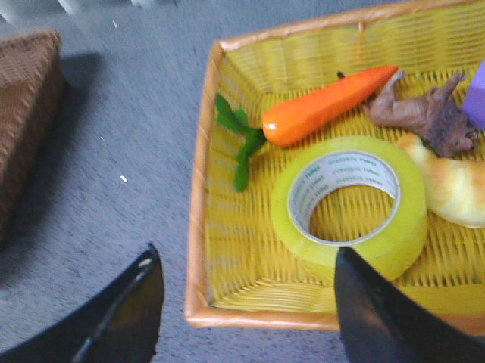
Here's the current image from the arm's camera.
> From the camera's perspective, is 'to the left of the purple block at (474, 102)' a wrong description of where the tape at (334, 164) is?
no
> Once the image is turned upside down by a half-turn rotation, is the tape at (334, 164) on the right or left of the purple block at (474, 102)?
right
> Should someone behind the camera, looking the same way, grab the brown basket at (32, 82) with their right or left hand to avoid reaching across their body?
left
